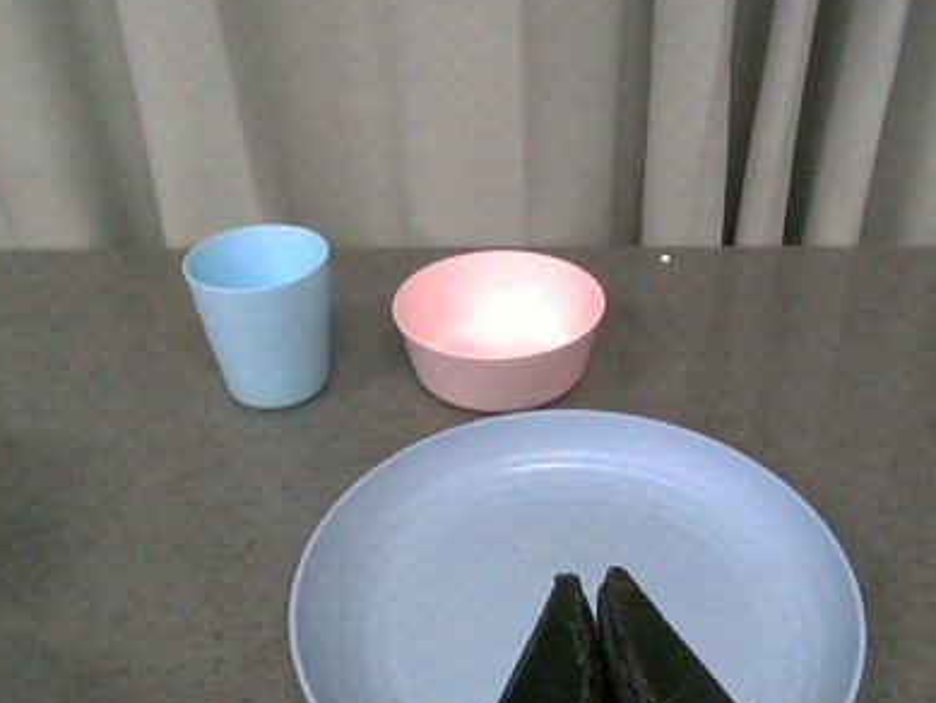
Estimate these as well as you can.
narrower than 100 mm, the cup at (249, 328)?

yep

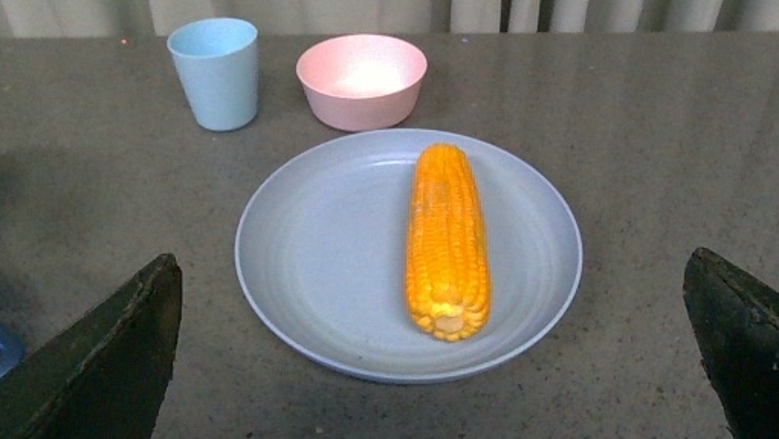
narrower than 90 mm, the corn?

yep

